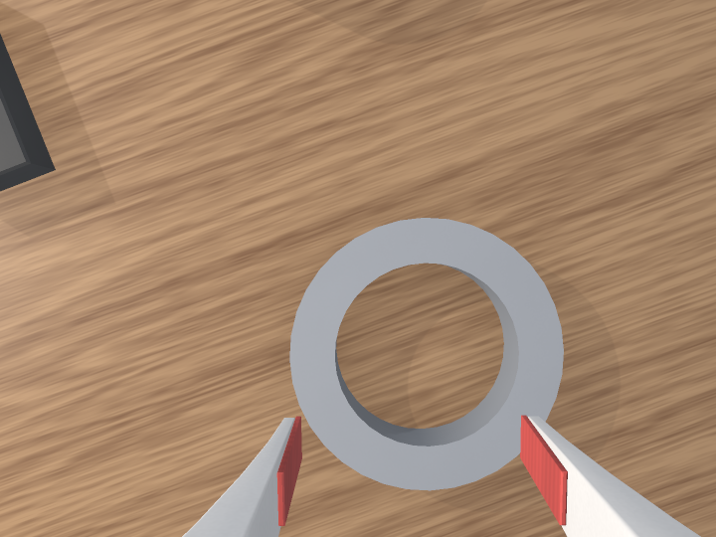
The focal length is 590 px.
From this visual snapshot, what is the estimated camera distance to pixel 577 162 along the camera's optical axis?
267 mm

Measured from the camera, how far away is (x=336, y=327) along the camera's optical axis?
0.24m

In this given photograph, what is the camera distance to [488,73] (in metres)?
0.27

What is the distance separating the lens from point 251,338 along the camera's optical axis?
0.27 meters

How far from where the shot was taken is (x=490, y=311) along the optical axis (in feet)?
0.88

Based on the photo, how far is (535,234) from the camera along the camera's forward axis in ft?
0.88

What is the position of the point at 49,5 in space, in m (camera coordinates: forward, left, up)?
(0.261, 0.136, 0.116)

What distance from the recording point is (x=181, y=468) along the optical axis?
10.61 inches

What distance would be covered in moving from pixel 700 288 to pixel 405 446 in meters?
0.15

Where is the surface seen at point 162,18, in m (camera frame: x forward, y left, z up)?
(0.262, 0.086, 0.110)

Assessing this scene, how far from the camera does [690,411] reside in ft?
0.89

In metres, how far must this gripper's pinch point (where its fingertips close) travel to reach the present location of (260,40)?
0.19

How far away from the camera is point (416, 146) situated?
0.871 ft

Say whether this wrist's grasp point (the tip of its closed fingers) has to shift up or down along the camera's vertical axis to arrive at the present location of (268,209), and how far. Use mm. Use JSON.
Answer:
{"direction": "up", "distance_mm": 69}

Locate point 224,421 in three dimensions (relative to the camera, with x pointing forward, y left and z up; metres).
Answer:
(0.269, 0.061, -0.069)

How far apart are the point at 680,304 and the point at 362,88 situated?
174mm

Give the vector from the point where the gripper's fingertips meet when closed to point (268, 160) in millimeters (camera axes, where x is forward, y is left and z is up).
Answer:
(116, 53, 90)

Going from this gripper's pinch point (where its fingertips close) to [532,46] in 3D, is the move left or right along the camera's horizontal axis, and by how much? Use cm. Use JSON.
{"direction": "right", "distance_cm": 6.4}

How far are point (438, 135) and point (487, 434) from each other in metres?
0.13

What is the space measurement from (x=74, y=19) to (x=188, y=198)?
93mm

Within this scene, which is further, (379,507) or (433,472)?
(379,507)

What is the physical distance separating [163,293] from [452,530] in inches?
6.69
